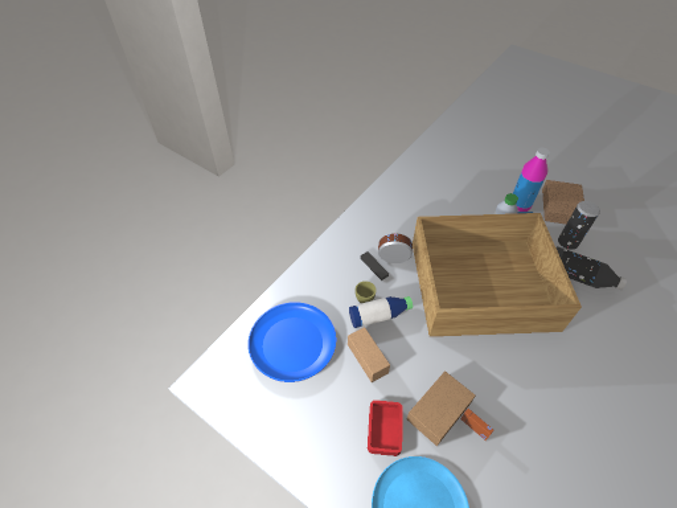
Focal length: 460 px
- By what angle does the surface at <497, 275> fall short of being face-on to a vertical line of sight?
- about 0 deg
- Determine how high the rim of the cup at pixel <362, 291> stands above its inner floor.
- about 0.035 metres
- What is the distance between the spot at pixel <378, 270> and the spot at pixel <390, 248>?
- about 0.066 metres
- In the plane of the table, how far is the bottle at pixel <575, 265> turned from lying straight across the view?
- about 28 deg
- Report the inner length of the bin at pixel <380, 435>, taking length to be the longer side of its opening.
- about 0.087 metres
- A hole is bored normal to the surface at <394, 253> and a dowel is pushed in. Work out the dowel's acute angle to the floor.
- about 0 deg
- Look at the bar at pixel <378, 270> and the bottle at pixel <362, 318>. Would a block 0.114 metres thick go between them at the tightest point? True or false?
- false
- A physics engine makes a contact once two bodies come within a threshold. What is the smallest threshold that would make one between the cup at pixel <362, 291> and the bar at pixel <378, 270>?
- about 0.046 metres
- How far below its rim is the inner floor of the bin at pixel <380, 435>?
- about 0.018 metres
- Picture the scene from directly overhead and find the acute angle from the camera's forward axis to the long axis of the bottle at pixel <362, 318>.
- about 73 deg
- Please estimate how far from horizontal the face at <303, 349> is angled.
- about 0 deg
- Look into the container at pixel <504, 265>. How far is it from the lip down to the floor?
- about 0.099 metres
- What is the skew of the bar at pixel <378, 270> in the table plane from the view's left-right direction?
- about 55 deg
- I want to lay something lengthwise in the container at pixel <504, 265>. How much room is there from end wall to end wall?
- about 0.292 metres
